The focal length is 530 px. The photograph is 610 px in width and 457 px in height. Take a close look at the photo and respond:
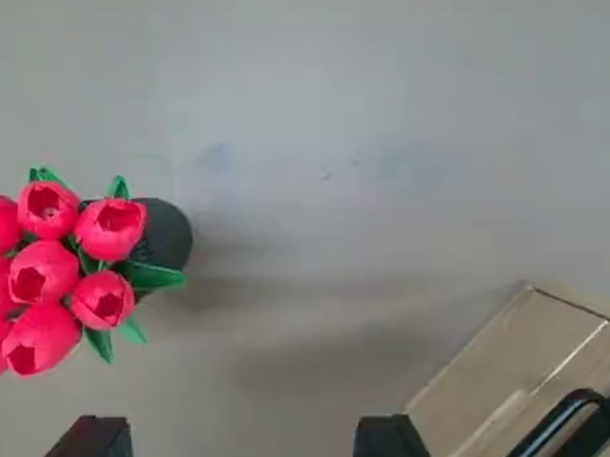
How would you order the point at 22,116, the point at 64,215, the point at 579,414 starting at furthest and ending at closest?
1. the point at 22,116
2. the point at 579,414
3. the point at 64,215

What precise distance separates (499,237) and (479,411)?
207 mm

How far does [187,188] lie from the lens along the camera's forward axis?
0.591 metres

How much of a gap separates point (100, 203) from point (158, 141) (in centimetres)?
33.9

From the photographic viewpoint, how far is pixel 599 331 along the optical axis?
444mm

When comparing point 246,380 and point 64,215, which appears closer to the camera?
point 64,215

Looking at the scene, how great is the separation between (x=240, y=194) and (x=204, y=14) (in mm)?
199

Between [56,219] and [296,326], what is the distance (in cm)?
37.8

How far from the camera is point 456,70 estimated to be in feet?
1.940

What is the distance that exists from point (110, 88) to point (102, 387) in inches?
13.65

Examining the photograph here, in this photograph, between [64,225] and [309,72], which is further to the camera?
[309,72]

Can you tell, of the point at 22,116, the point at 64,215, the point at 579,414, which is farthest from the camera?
the point at 22,116

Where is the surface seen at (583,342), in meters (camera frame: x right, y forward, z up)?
(0.238, 0.450, -0.098)

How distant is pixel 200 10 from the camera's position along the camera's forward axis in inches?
22.81

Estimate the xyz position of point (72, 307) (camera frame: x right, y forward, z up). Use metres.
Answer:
(-0.125, 0.272, -0.042)

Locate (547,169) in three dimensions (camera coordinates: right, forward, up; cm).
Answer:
(27.1, 60.2, 6.5)

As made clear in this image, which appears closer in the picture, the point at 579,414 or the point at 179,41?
the point at 579,414

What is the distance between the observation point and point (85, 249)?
0.275 metres

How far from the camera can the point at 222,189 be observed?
23.32 inches

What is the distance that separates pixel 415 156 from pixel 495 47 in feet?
0.470

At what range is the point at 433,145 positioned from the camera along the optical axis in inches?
23.49

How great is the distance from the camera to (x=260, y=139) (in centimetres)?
59.0

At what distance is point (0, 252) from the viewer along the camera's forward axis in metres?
0.277
